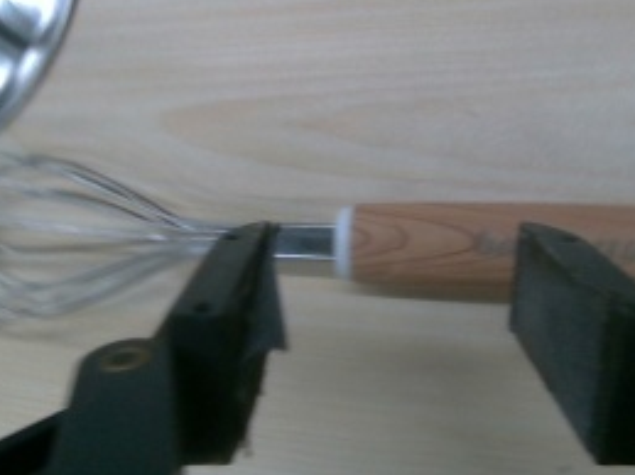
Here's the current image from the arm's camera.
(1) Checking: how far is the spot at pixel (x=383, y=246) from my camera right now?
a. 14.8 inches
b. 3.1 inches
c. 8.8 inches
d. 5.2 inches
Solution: d
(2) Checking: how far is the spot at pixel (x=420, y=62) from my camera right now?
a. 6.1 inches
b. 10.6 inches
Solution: a
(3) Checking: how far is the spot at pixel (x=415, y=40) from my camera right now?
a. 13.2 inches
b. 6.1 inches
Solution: b
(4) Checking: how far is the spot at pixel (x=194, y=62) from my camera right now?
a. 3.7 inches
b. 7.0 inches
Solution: b
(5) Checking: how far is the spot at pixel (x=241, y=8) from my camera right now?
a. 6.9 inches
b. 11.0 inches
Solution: a
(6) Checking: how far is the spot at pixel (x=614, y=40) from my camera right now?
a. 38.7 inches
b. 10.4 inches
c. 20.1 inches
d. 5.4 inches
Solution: d
